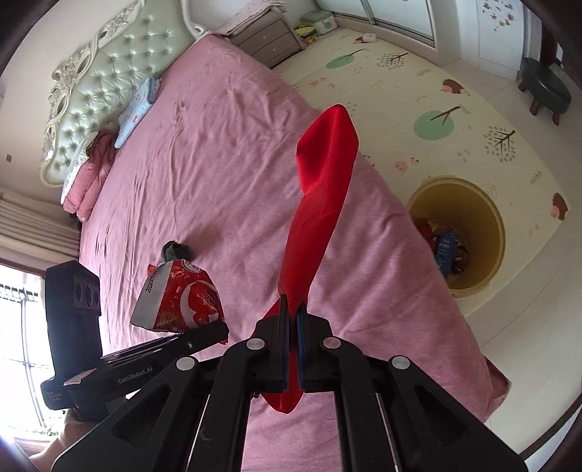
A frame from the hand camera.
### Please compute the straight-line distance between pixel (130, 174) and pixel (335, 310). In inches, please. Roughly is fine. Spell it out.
Forty-one inches

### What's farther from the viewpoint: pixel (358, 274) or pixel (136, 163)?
Pixel (136, 163)

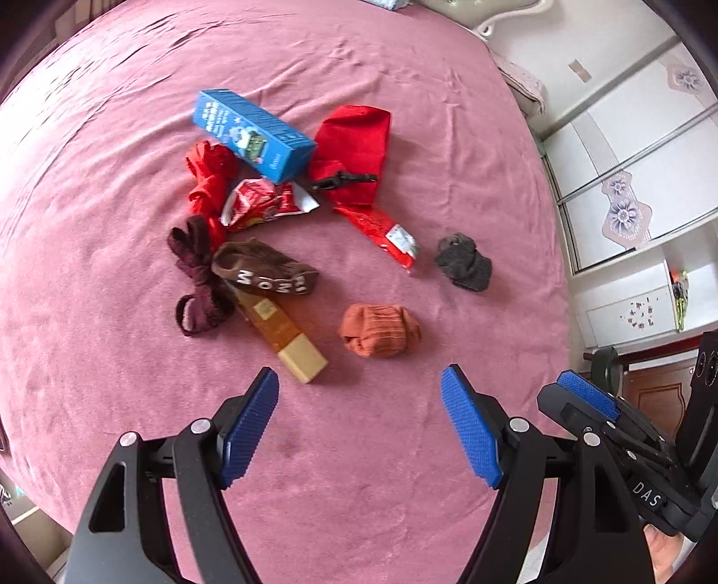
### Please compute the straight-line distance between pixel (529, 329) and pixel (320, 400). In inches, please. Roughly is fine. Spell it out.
Thirteen inches

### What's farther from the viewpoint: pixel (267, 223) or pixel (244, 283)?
Pixel (267, 223)

